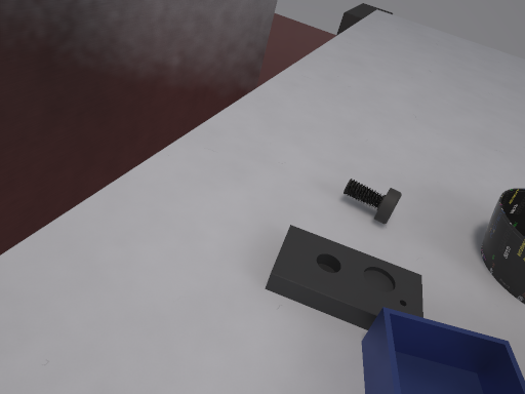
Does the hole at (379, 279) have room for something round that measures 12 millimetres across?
yes

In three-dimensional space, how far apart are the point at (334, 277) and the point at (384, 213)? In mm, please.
98

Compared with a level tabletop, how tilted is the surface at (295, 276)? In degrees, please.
1

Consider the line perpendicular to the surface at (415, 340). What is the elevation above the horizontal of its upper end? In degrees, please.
0

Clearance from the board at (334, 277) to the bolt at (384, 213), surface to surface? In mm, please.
57

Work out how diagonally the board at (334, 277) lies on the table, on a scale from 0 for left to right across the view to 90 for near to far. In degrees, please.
17

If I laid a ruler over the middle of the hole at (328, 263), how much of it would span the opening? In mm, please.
17

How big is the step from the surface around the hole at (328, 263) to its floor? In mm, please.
10

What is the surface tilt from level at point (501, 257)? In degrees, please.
77

